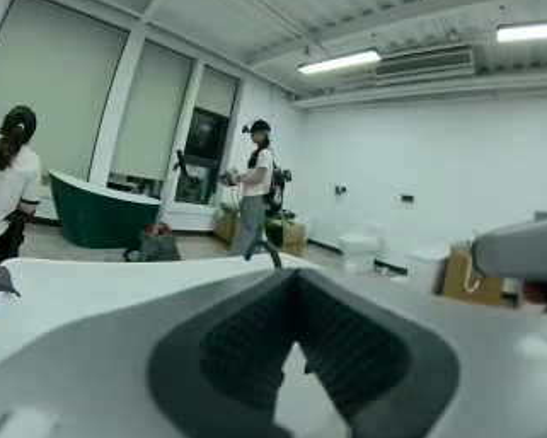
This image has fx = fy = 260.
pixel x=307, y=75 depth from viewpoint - 360.4 cm.
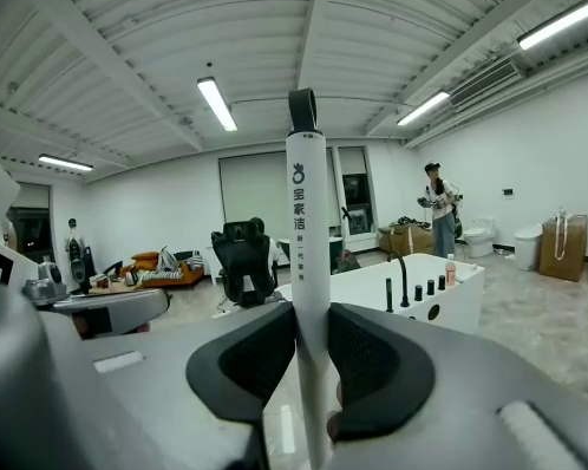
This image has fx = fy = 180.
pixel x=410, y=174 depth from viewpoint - 361.0 cm.
